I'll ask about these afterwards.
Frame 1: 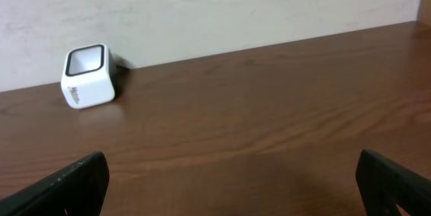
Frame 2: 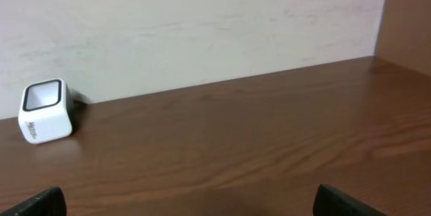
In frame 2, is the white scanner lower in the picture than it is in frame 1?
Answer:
Yes
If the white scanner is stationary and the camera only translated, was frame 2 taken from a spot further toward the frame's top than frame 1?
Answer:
Yes
